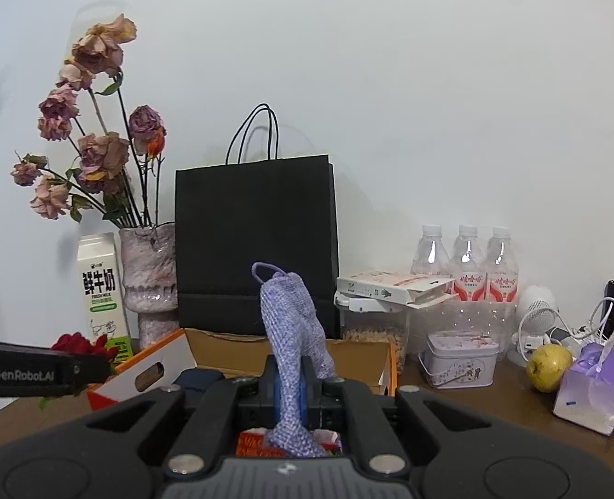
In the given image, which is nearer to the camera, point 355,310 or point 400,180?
point 355,310

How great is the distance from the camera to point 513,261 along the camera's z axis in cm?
49.0

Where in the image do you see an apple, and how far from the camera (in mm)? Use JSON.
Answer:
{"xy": [547, 368], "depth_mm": 359}

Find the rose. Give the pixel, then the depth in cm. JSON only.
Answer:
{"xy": [78, 345], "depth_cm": 17.1}

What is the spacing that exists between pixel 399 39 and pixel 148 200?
0.568 m

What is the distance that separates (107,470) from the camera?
0.044 meters

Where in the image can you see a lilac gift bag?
(593, 388)

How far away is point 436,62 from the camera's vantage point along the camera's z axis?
506mm

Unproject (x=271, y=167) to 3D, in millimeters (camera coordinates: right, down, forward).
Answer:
(-49, -117, 473)

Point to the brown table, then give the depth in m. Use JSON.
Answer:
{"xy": [514, 403], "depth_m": 0.363}

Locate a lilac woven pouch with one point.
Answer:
[294, 319]

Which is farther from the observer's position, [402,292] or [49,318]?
[49,318]

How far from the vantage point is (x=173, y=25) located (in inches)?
23.02

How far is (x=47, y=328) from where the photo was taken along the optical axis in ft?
2.462

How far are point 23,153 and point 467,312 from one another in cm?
115.3

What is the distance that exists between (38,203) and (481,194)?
724 mm

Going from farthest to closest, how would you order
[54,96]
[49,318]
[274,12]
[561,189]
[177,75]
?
[49,318] > [177,75] > [274,12] > [561,189] > [54,96]

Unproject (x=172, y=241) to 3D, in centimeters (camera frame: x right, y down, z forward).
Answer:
(-22.1, -1.6, 53.4)

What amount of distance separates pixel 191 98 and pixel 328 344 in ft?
1.693

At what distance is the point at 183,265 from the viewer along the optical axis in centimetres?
51.5

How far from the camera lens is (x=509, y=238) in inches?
19.24

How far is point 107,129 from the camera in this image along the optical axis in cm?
63.8

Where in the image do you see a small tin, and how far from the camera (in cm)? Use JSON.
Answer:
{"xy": [460, 361], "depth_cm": 42.5}
